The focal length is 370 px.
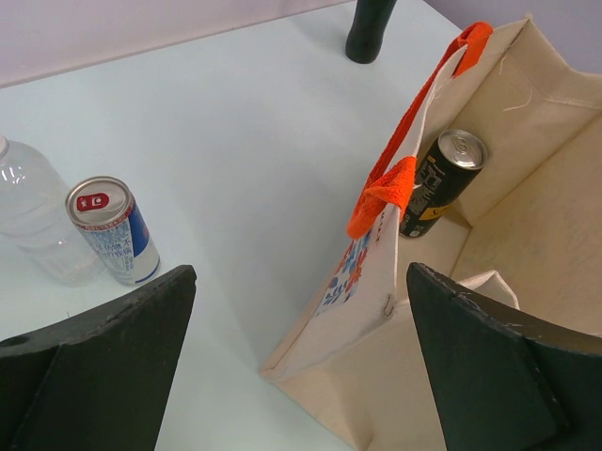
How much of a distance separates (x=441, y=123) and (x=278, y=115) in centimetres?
26.9

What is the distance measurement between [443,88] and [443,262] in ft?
0.786

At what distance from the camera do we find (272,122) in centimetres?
56.2

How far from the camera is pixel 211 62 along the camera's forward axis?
0.616 m

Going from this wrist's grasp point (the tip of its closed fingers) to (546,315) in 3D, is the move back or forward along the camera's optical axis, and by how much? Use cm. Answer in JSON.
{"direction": "forward", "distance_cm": 14.9}

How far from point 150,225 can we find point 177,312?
0.351 meters

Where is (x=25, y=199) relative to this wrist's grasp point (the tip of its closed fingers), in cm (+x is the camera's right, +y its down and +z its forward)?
(-21.4, -4.0, 13.3)

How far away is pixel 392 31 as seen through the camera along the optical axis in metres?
0.738

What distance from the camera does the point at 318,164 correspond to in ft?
1.746

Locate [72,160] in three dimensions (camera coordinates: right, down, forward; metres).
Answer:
(-0.305, -0.090, 0.481)

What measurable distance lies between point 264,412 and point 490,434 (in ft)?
1.046

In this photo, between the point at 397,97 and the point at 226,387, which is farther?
the point at 397,97

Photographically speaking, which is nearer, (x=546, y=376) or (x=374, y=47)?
(x=546, y=376)

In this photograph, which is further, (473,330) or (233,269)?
(233,269)

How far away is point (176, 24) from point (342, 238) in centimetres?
47.9

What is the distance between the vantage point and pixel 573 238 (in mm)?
306

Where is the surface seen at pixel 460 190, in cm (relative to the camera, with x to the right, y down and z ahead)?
(16.9, -4.1, 39.6)

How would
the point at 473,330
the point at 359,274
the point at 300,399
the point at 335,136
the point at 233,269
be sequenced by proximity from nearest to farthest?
the point at 473,330
the point at 359,274
the point at 300,399
the point at 233,269
the point at 335,136

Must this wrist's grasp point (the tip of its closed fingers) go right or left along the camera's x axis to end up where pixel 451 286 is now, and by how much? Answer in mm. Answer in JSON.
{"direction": "right", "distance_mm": 48}

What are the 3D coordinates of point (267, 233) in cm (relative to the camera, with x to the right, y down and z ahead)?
(-4.6, 0.6, 46.4)

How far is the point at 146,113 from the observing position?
539 millimetres

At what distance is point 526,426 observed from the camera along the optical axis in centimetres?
7.2

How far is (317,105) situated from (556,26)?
19.37 inches

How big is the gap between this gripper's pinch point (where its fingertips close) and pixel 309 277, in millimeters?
295

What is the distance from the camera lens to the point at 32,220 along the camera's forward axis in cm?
29.4

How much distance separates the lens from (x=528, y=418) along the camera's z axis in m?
0.070

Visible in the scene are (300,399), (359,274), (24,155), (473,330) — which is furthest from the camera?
(300,399)
